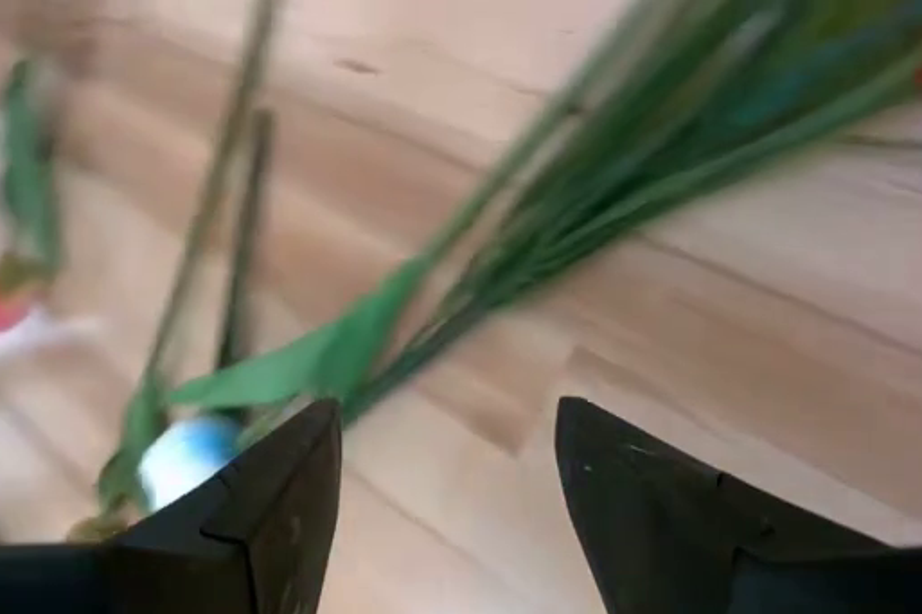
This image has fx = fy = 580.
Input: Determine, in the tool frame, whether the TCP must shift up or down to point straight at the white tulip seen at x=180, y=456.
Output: down
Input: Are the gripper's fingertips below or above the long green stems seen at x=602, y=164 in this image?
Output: below
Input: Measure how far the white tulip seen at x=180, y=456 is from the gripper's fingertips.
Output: 154 mm
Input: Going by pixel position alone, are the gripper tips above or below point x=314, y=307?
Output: below
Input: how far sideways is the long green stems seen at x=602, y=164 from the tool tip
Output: 42 mm right
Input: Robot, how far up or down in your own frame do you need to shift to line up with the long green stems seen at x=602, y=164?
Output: 42 mm up
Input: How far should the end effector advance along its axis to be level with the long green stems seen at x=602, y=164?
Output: 57 mm
